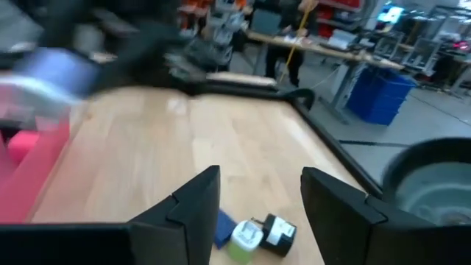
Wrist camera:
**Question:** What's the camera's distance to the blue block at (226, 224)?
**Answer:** 28.3 cm

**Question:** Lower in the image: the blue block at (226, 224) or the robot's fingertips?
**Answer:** The blue block at (226, 224)

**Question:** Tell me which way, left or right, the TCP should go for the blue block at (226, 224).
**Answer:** Left

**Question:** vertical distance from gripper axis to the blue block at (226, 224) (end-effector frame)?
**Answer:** Down by 14.5 cm

